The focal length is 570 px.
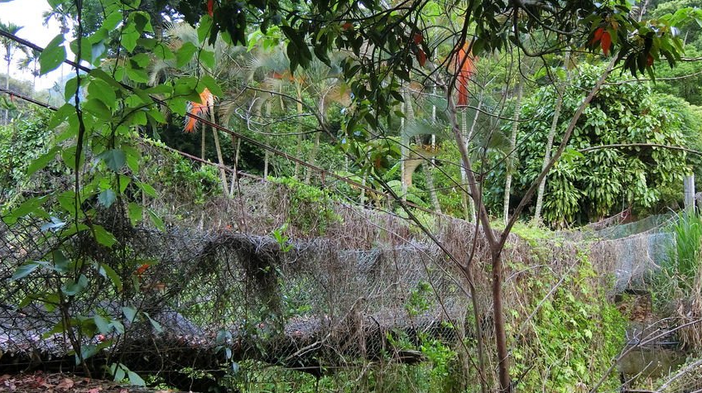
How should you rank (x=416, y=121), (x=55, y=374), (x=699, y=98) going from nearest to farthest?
1. (x=55, y=374)
2. (x=416, y=121)
3. (x=699, y=98)

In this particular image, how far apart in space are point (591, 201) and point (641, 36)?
9289 mm

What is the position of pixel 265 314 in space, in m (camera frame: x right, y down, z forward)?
(-0.46, 0.64, 3.10)

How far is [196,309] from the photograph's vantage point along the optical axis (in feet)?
9.29

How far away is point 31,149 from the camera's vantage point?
850 centimetres

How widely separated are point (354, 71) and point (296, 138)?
14.8m

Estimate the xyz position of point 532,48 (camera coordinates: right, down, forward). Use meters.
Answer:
(0.84, -0.69, 2.59)

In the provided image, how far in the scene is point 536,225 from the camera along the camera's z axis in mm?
6551

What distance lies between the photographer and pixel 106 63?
186cm

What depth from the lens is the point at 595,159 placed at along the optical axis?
396 inches

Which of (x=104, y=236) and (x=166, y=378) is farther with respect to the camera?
(x=166, y=378)

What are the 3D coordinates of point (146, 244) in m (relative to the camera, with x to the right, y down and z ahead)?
(-0.91, 0.21, 2.60)

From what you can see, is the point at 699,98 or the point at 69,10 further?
the point at 699,98

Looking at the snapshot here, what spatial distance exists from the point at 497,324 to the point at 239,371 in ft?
4.97

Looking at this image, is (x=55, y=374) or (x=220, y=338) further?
(x=220, y=338)

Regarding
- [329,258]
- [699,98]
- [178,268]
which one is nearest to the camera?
[178,268]

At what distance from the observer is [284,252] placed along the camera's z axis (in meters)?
3.11

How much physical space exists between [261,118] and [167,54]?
4.68ft

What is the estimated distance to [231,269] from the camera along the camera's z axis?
2958mm

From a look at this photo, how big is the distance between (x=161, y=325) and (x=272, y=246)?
26.5 inches

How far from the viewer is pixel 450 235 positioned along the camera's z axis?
405 cm

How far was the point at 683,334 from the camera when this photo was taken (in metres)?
6.19

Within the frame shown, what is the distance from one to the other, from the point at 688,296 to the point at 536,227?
6.69ft
